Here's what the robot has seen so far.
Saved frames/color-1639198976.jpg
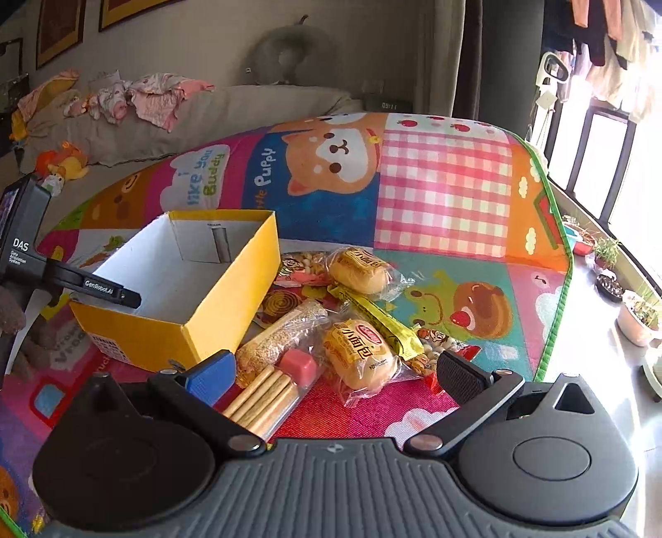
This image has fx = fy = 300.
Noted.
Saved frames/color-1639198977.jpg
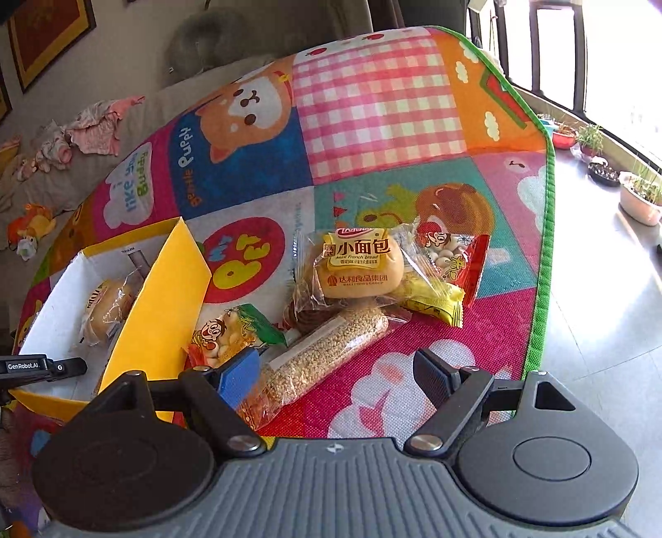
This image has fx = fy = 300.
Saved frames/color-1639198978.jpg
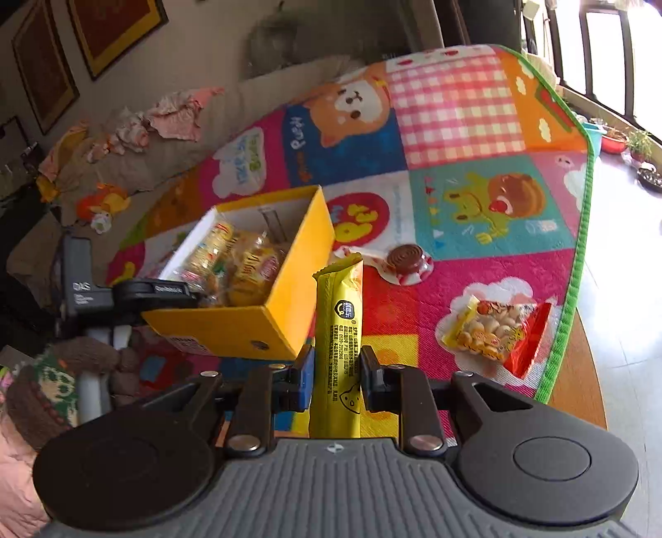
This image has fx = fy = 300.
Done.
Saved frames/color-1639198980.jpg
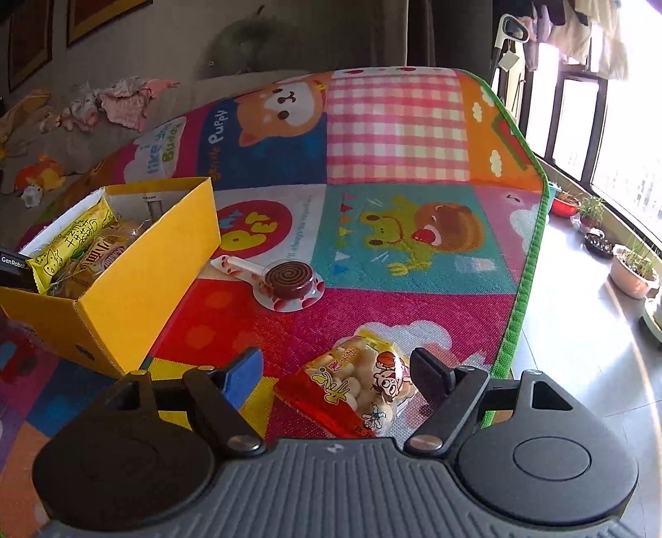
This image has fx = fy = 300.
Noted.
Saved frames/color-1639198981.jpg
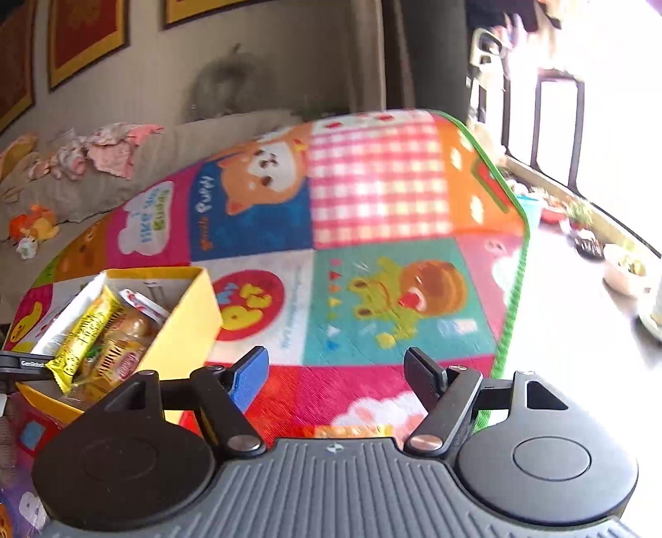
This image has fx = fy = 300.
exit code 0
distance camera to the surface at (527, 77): 208 centimeters
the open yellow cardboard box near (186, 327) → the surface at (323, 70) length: 117 centimeters
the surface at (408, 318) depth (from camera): 33 centimeters
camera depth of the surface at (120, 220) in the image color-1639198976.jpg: 47 centimeters
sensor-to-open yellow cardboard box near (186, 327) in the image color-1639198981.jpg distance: 27 centimeters
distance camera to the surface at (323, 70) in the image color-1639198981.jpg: 104 centimeters
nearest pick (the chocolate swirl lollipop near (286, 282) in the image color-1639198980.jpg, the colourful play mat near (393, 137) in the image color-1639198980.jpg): The chocolate swirl lollipop
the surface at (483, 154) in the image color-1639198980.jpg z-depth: 38 centimeters
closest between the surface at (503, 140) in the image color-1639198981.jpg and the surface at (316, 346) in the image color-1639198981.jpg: The surface at (316, 346) in the image color-1639198981.jpg
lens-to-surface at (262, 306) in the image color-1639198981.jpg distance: 37 centimeters
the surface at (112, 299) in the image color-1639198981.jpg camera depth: 29 centimeters
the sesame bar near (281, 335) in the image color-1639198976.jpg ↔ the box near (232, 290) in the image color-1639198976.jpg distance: 6 centimeters
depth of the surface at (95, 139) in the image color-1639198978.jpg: 143 centimeters
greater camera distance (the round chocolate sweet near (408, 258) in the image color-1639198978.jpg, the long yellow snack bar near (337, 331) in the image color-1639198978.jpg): The round chocolate sweet
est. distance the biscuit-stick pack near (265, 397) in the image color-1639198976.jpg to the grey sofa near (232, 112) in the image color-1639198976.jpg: 107 centimeters
